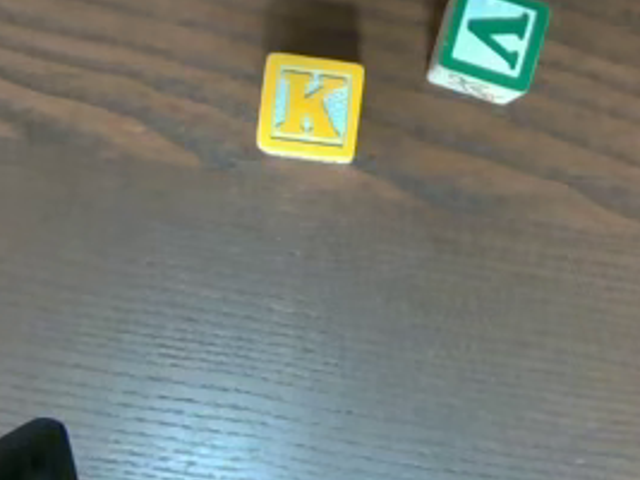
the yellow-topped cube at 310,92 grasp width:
2.9 centimetres
